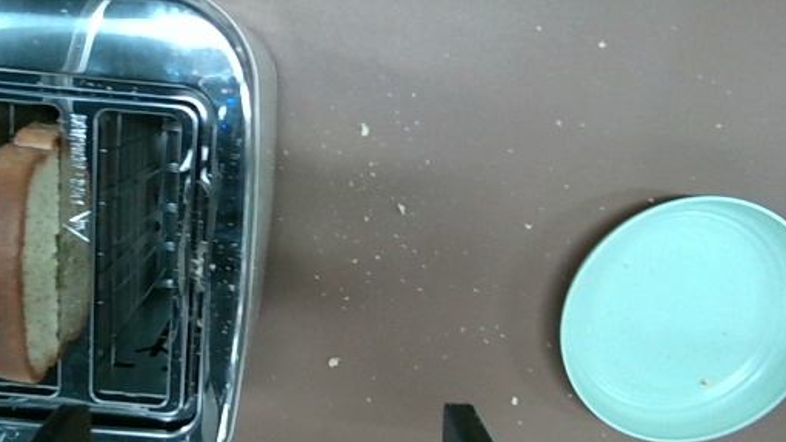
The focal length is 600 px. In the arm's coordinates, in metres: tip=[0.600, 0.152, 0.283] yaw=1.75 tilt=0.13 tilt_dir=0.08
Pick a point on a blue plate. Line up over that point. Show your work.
Blue plate: at (679, 307)
Going straight down, the gripper lands at: (297, 190)
Error right in the picture ~ 0.297 m
Error up in the picture ~ -0.099 m
Picture right, in the arm's axes = (cos(yaw), sin(yaw)) = (cos(1.75), sin(1.75)) = (-0.178, 0.984)
Picture up, in the arm's axes = (-sin(yaw), cos(yaw)) = (-0.984, -0.178)
Move = error right * picture right + error up * picture up = 0.297 * (-0.178, 0.984) + (-0.099) * (-0.984, -0.178) = (0.045, 0.310) m
Goal = tip + move = (0.600, 0.152) + (0.045, 0.310) = (0.645, 0.462) m
Distance to move = sqrt(0.045**2 + 0.310**2) = 0.313 m
Already lined up (within 0.02 m)? 0.313 >= 0.02, so no
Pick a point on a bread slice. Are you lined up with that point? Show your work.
Bread slice: at (26, 322)
Going straight down, the gripper lands at: (297, 190)
Error right in the picture ~ -0.100 m
Error up in the picture ~ -0.001 m
Picture right, in the arm's axes = (cos(yaw), sin(yaw)) = (cos(1.75), sin(1.75)) = (-0.178, 0.984)
Picture up, in the arm's axes = (-sin(yaw), cos(yaw)) = (-0.984, -0.178)
Move = error right * picture right + error up * picture up = -0.100 * (-0.178, 0.984) + (-0.001) * (-0.984, -0.178) = (0.019, -0.098) m
Goal = tip + move = (0.600, 0.152) + (0.019, -0.098) = (0.619, 0.054) m
Distance to move = sqrt(0.019**2 + (-0.098)**2) = 0.100 m
Lined up (within 0.02 m)? 0.100 >= 0.02, so no
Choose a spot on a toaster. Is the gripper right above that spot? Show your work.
Toaster: at (156, 88)
Going straight down, the gripper lands at: (297, 190)
Error right in the picture ~ -0.054 m
Error up in the picture ~ 0.085 m
Picture right, in the arm's axes = (cos(yaw), sin(yaw)) = (cos(1.75), sin(1.75)) = (-0.178, 0.984)
Picture up, in the arm's axes = (-sin(yaw), cos(yaw)) = (-0.984, -0.178)
Move = error right * picture right + error up * picture up = -0.054 * (-0.178, 0.984) + 0.085 * (-0.984, -0.178) = (-0.074, -0.068) m
Goal = tip + move = (0.600, 0.152) + (-0.074, -0.068) = (0.526, 0.084) m
Distance to move = sqrt((-0.074)**2 + (-0.068)**2) = 0.100 m
Lined up (within 0.02 m)? 0.100 >= 0.02, so no
